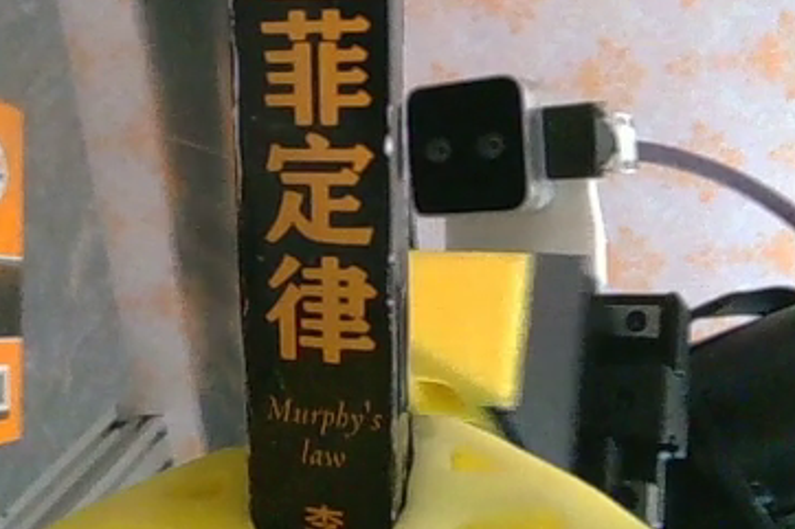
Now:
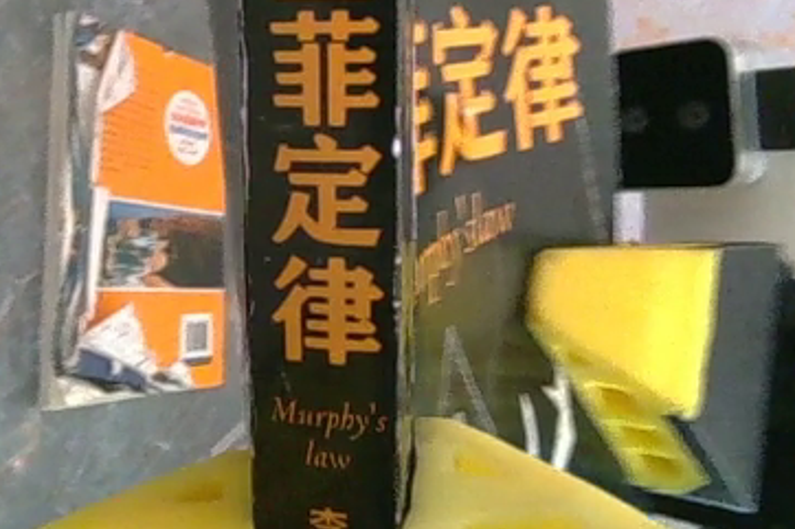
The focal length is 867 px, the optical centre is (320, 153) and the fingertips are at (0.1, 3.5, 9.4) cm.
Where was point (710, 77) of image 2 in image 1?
[506, 111]
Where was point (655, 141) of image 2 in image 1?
[454, 170]
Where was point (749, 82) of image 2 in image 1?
[537, 117]
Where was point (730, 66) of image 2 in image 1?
[522, 102]
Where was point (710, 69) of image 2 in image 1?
[506, 103]
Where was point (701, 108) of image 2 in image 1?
[498, 139]
